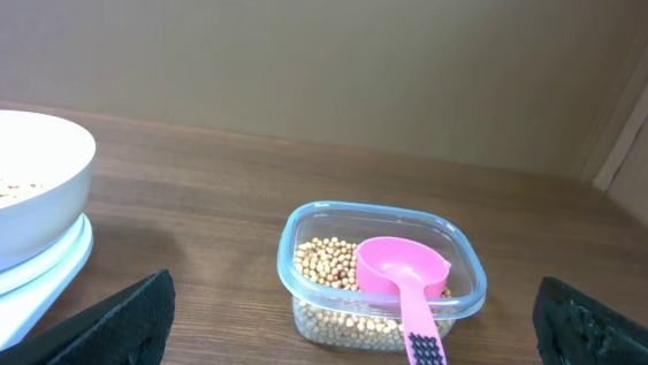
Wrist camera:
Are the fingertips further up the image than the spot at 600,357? Yes.
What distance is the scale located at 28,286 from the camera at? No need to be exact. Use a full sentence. The depth of the scale located at 28,286 is 26 cm.
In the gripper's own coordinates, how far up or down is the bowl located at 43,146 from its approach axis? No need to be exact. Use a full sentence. In the end effector's frame, the vertical correction needed to align with the bowl located at 43,146 is 6 cm down.
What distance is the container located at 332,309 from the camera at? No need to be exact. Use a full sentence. The depth of the container located at 332,309 is 25 cm.
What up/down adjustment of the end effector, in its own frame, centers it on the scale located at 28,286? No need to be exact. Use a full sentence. The gripper's vertical error to the scale located at 28,286, expressed in its own frame, is 12 cm down.
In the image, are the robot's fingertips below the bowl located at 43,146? Yes.
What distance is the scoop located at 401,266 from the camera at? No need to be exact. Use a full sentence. The depth of the scoop located at 401,266 is 32 cm.
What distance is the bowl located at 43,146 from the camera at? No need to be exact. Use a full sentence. The depth of the bowl located at 43,146 is 33 cm.
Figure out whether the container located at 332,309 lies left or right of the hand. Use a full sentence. To center on the container located at 332,309, the arm must translate left.
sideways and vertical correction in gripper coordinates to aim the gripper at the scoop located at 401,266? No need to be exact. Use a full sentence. The sideways and vertical offset from the gripper's axis to the scoop located at 401,266 is 4 cm right and 15 cm down.
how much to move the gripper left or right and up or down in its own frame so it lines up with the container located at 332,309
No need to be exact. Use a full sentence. The sideways and vertical offset from the gripper's axis to the container located at 332,309 is 2 cm left and 12 cm down.
